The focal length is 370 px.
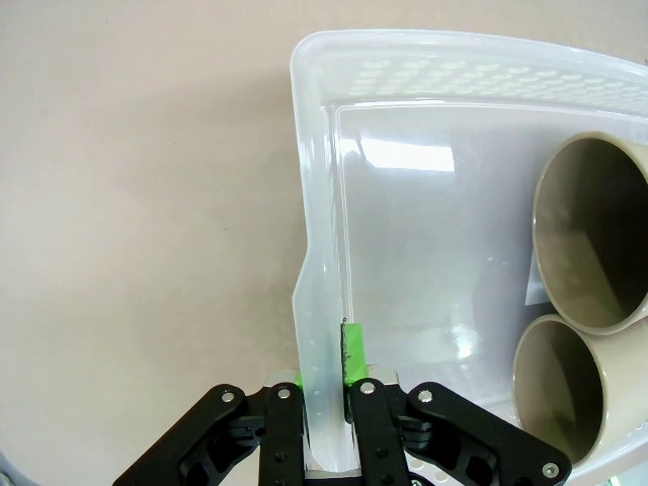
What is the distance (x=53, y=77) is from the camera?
0.539 feet

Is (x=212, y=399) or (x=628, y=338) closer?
(x=212, y=399)

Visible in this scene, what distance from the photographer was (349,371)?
118 millimetres

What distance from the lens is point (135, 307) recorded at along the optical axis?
20.7 cm

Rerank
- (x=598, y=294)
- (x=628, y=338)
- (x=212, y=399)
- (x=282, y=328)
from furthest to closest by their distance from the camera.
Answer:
(x=282, y=328) > (x=598, y=294) > (x=628, y=338) > (x=212, y=399)

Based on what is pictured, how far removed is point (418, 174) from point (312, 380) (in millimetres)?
107

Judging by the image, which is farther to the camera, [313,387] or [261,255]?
[261,255]

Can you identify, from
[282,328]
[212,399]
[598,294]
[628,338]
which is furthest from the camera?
[282,328]

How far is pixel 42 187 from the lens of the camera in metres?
0.19

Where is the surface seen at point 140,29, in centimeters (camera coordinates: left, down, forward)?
(10.0, -11.9, 15.8)

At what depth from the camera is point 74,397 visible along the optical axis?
237 millimetres

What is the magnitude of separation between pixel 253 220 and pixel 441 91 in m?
0.11

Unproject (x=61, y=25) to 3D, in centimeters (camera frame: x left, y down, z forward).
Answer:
(16.3, -13.8, 15.4)

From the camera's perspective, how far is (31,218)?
0.630 ft

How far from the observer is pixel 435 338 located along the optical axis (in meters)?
0.19

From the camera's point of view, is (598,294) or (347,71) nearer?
(347,71)

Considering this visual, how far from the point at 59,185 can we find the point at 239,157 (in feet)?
0.40

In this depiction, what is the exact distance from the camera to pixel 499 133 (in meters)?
0.16

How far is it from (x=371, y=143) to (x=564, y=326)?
136 mm

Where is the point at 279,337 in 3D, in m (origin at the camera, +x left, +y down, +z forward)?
(0.026, 0.052, 0.209)

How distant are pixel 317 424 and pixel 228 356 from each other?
0.12m

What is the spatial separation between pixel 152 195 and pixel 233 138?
0.185 ft

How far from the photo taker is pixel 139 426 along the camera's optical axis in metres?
0.24
